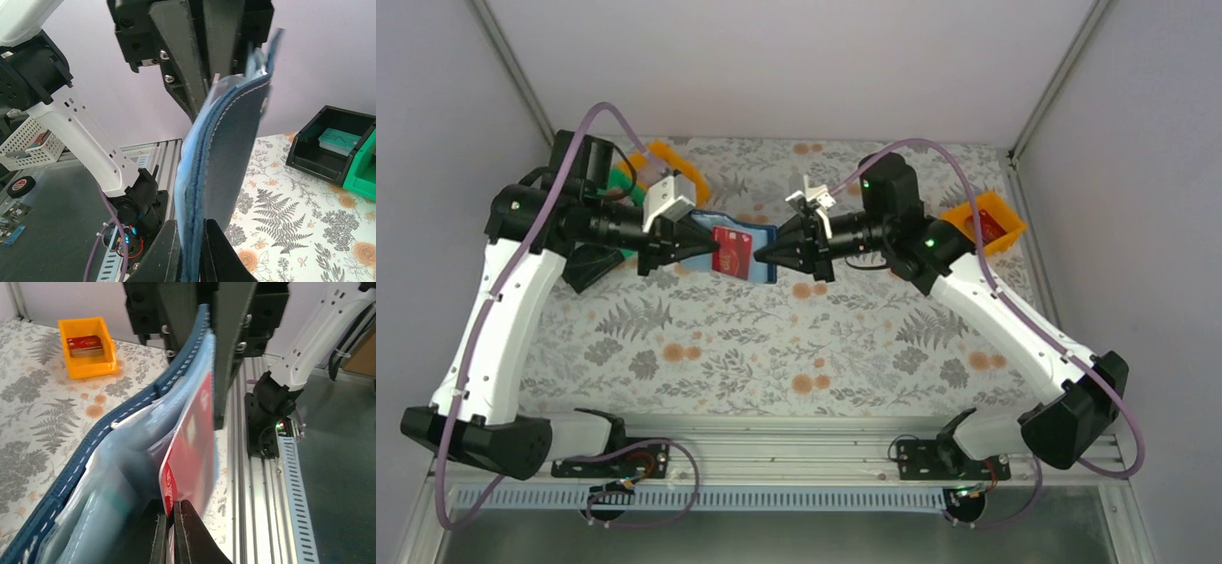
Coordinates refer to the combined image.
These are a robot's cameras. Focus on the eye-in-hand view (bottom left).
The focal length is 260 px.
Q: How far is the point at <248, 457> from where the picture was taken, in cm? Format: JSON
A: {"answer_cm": 58.1}
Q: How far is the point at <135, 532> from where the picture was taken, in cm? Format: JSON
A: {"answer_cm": 6.6}
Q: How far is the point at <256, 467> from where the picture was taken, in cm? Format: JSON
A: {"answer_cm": 56.6}
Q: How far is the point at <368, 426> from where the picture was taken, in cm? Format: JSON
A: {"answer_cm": 71.6}
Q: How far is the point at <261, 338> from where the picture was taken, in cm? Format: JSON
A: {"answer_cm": 17.9}
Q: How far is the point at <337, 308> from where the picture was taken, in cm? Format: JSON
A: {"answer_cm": 40.8}
